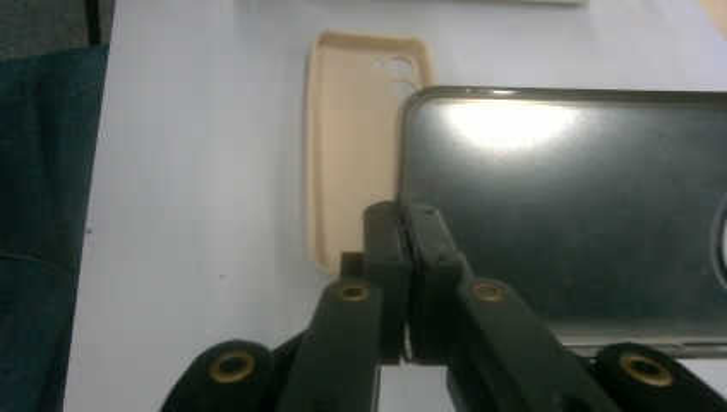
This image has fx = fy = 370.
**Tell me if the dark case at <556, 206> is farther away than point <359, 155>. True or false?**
false

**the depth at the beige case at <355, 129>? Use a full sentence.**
The z-distance from the camera to the beige case at <355, 129> is 0.23 m.

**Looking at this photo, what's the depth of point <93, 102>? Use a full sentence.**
From the lens, point <93, 102> is about 0.25 m away.

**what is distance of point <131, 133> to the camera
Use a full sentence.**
Relative to the camera, point <131, 133> sits at a depth of 0.21 m.

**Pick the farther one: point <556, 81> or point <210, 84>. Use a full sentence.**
Of the pair point <556, 81> and point <210, 84>, the one farther out is point <556, 81>.

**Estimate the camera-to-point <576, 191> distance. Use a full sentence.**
Point <576, 191> appears at a camera distance of 0.14 m.

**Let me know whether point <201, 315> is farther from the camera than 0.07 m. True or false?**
true

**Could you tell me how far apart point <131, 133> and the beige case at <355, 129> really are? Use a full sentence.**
The straight-line distance between point <131, 133> and the beige case at <355, 129> is 0.13 m.

